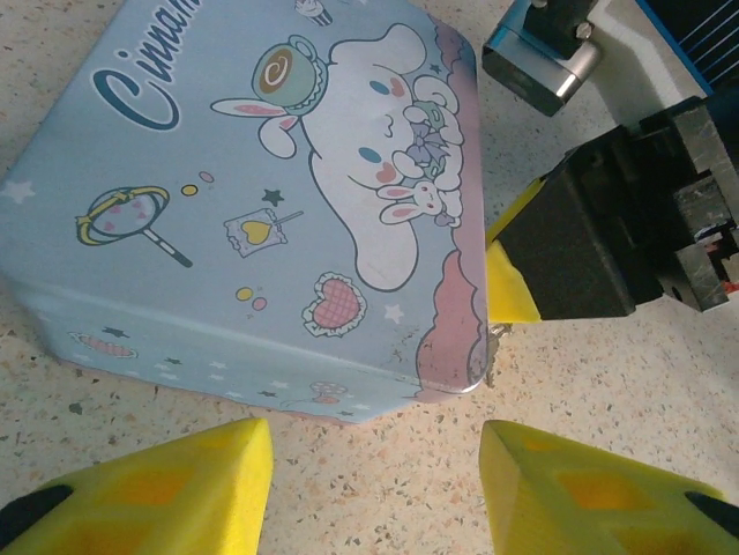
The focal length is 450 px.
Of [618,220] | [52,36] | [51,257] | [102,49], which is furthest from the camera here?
[52,36]

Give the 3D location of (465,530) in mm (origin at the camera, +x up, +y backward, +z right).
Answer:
(-106, -189, 42)

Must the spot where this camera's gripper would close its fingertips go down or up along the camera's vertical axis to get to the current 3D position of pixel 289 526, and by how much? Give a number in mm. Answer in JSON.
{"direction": "down", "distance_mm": 55}

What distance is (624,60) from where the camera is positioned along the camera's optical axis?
0.169m

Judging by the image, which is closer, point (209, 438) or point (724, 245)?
point (209, 438)

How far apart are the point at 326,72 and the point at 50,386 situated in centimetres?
14.3

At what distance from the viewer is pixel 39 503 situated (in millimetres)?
61

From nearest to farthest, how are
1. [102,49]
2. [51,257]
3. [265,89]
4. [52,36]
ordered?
[51,257] < [102,49] < [265,89] < [52,36]

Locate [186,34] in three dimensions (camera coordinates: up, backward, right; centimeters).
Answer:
(7.7, -14.2, -5.7)

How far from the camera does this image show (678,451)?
267 millimetres

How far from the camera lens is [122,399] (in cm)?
15.6

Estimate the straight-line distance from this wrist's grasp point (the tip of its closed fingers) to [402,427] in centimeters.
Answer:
10.9

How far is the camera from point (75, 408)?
14.9 cm

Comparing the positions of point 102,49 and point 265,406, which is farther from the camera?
point 265,406

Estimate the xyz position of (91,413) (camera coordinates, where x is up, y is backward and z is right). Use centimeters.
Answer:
(-4.5, -15.0, -9.2)

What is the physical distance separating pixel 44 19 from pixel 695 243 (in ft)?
0.940

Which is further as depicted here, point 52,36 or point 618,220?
point 52,36

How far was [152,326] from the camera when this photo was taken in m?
0.108

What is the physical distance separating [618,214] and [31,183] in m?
0.182

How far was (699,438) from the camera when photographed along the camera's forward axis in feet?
0.922

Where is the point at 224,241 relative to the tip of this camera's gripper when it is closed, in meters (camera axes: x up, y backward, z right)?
(0.044, -0.024, -0.038)

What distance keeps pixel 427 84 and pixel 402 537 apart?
0.593 feet

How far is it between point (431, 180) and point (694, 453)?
25.3 centimetres

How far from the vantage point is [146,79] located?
128 millimetres

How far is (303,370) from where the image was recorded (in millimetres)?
124

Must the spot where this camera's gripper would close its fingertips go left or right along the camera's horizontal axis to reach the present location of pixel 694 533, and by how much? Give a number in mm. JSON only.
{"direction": "right", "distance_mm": 38}

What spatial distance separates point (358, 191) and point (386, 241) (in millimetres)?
19
